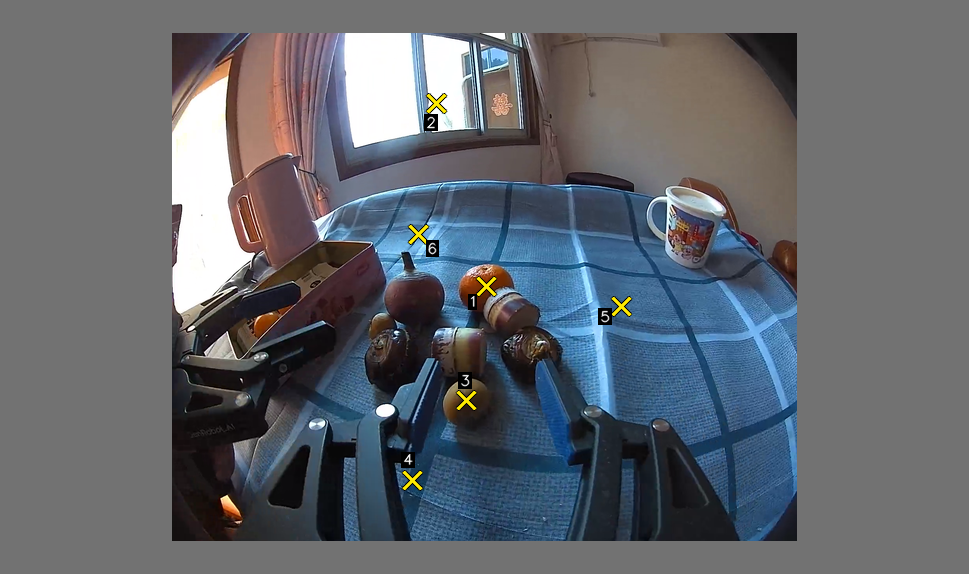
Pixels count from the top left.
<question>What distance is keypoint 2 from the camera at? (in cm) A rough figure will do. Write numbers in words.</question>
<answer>one hundred twenty-five centimetres</answer>
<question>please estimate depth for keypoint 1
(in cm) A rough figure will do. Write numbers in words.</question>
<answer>nineteen centimetres</answer>
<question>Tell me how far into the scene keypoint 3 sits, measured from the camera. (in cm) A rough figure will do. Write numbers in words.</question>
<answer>twelve centimetres</answer>
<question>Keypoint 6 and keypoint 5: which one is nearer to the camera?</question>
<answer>keypoint 5</answer>
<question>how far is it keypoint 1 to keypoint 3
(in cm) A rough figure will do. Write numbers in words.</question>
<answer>ten centimetres</answer>
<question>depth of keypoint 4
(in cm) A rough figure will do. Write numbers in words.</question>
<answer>ten centimetres</answer>
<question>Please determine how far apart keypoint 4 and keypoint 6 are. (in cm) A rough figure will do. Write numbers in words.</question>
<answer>thirty-four centimetres</answer>
